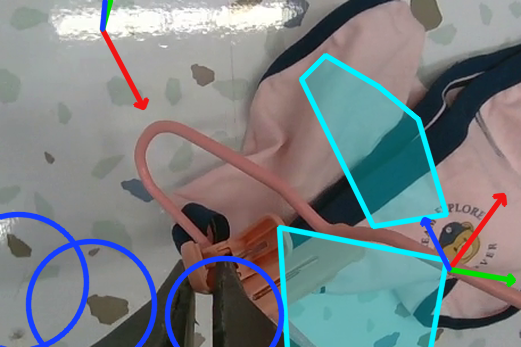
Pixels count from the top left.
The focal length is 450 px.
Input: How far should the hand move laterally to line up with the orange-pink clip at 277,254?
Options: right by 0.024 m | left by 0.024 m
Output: right by 0.024 m
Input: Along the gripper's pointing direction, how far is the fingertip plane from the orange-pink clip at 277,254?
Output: 0.008 m.
